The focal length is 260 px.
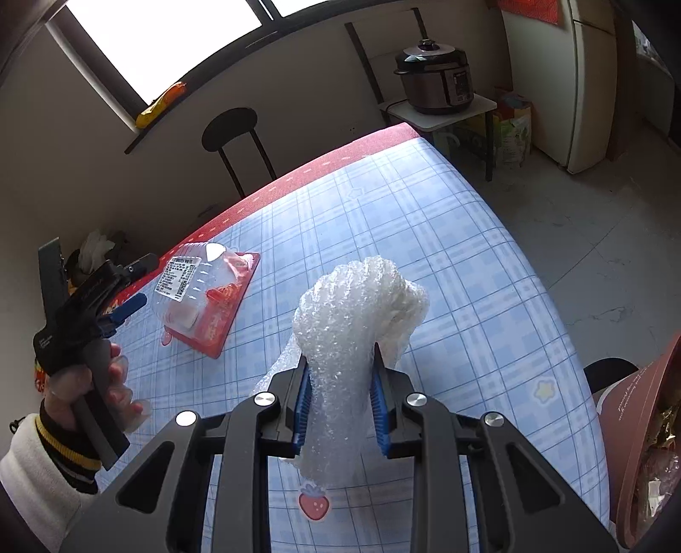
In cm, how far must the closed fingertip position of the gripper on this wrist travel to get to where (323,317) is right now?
2.8

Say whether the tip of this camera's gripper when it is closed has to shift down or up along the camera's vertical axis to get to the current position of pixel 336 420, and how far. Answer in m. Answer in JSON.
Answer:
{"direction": "down", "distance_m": 0.021}

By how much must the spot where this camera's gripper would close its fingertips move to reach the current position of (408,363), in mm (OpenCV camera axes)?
(46, 18, 38)

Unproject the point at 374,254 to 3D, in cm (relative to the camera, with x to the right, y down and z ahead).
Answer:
(3.0, -2.4, 22.0)

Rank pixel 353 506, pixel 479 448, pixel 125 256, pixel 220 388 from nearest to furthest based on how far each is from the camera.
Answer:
pixel 479 448, pixel 353 506, pixel 220 388, pixel 125 256

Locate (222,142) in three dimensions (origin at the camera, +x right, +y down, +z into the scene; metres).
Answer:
(-0.426, -0.513, 0.790)

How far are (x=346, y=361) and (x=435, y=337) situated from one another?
0.311 feet

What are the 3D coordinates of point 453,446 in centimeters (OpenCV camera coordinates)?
(3.1, 4.4, 5.6)

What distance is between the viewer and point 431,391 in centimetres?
15.2

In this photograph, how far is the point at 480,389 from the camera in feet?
0.455

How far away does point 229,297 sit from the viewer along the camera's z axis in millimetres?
265

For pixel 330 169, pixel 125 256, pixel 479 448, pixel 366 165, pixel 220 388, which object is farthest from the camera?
pixel 125 256

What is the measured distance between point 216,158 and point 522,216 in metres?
1.373

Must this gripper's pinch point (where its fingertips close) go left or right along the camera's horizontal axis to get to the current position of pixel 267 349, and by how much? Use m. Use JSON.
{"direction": "left", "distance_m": 0.063}

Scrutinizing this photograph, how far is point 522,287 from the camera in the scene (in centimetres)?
15.4

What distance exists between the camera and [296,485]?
15.0cm

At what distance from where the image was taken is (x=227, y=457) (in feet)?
0.172

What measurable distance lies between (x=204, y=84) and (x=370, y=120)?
77.0 cm

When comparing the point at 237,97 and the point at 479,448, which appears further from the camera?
the point at 237,97

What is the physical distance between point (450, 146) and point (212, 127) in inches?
40.53

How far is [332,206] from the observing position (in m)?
0.271

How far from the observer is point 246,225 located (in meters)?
0.323

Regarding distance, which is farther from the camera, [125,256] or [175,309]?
[125,256]

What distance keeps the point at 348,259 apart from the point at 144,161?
1150mm

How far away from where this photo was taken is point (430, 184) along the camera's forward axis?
0.765 ft

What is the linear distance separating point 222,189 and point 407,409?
1.257 meters

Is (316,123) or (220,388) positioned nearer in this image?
(220,388)
